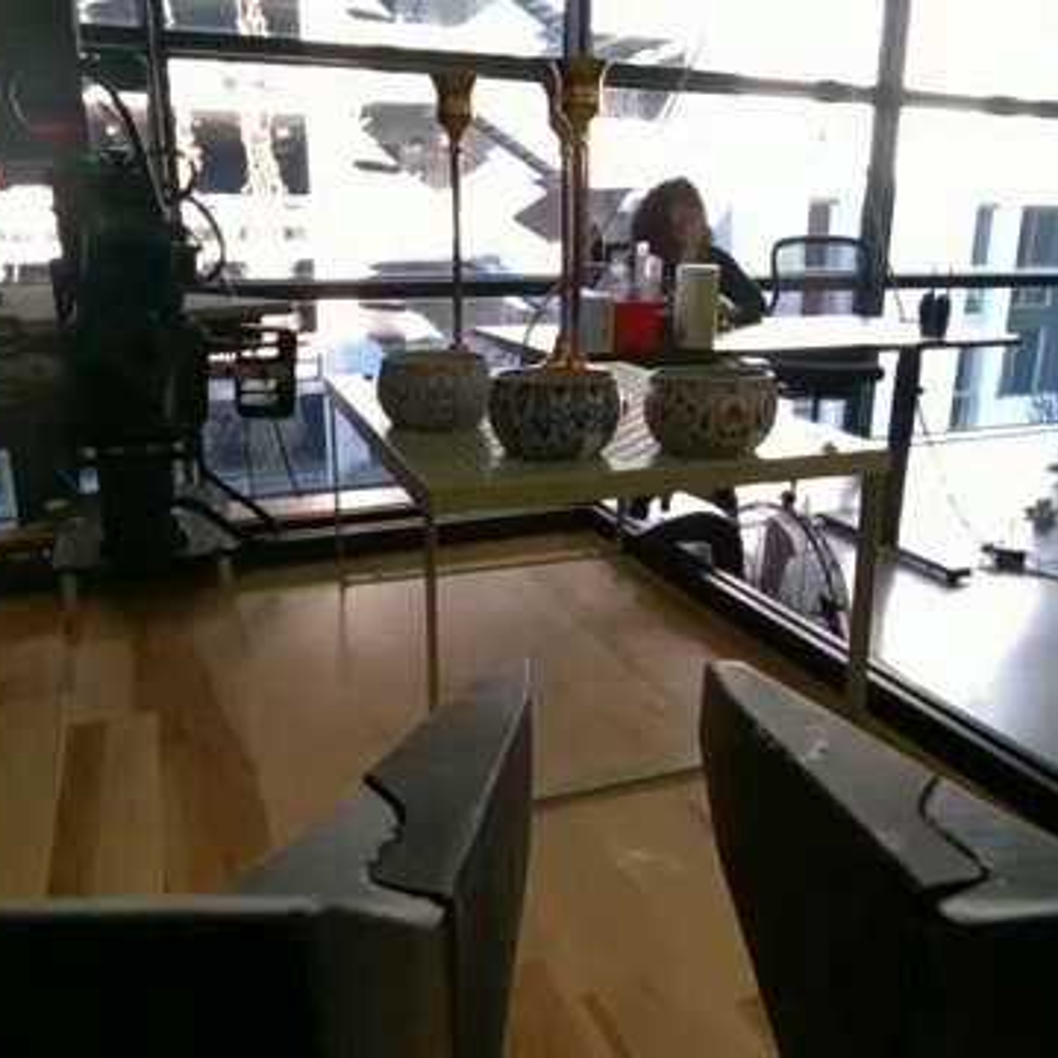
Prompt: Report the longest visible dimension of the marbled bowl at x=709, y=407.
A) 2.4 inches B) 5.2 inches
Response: A) 2.4 inches

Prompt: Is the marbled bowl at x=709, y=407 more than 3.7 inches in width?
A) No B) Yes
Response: A) No

